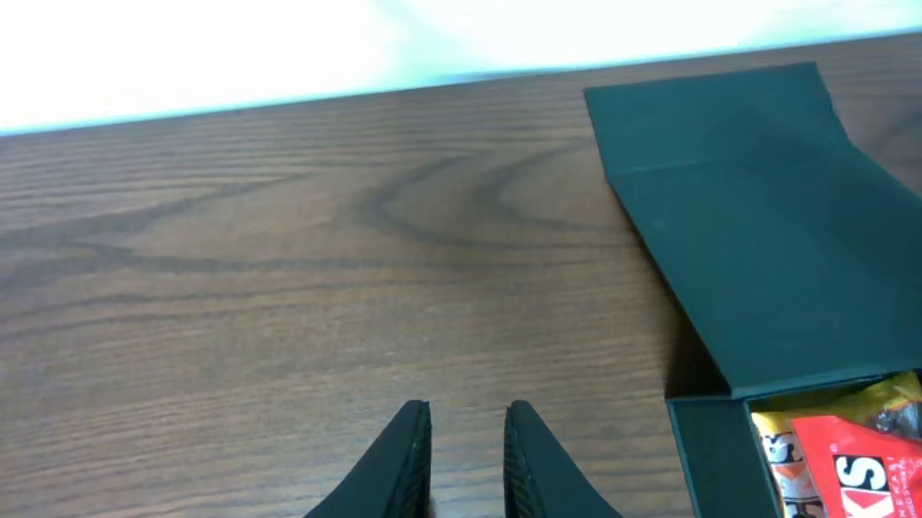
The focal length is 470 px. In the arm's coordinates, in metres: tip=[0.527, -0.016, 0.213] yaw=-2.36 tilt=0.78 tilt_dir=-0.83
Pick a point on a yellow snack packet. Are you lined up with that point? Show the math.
Yellow snack packet: at (895, 393)
Spot straight below the gripper: (450, 418)
Error right in the picture ≈ 0.262 m
Error up in the picture ≈ 0.015 m
Picture right, in the arm's axes = (cos(yaw), sin(yaw)) = (cos(-2.36), sin(-2.36)) = (-0.710, -0.704)
Picture up, in the arm's axes = (-sin(yaw), cos(yaw)) = (0.704, -0.710)
Move = error right × picture right + error up × picture up = 0.262 × (-0.710, -0.704) + 0.015 × (0.704, -0.710) = (-0.175, -0.195) m
Target = tip + move = (0.527, -0.016) + (-0.175, -0.195) = (0.352, -0.211) m
Distance to move = √((-0.175)² + (-0.195)²) = 0.262 m
Lined up (within 0.02 m)? 0.262 ≥ 0.02, so no
